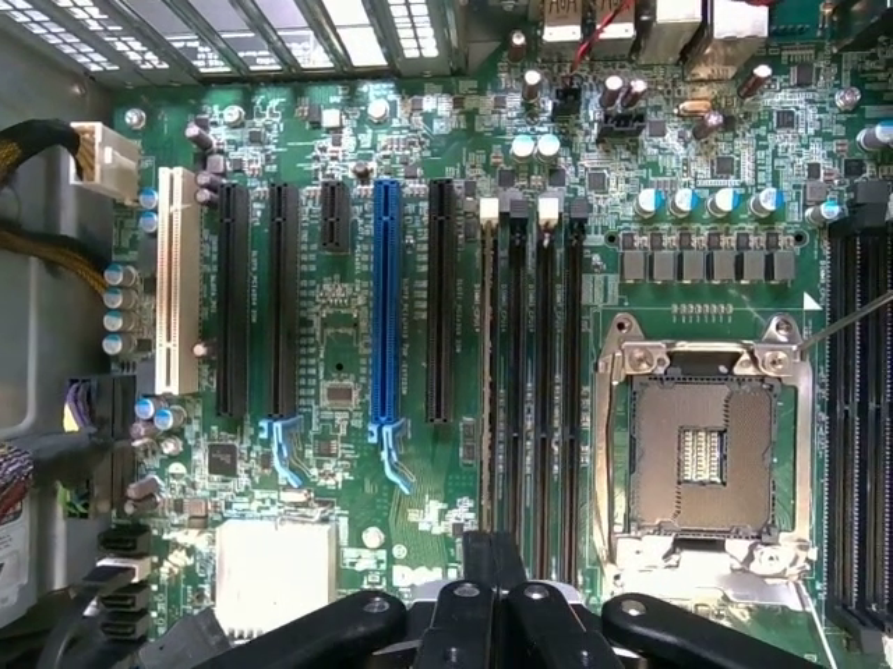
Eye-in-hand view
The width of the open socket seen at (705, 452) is 3.0 in.
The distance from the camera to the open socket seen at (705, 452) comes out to 7.9 in.
